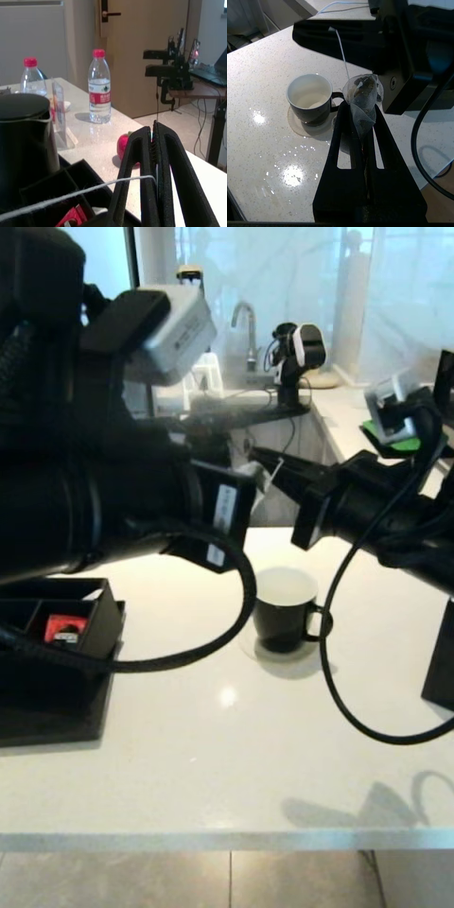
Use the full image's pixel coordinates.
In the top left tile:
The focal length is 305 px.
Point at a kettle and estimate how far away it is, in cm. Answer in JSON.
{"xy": [15, 146], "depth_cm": 50.2}
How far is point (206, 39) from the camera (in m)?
3.396
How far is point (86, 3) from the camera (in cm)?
238.8
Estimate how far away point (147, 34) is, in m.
2.812
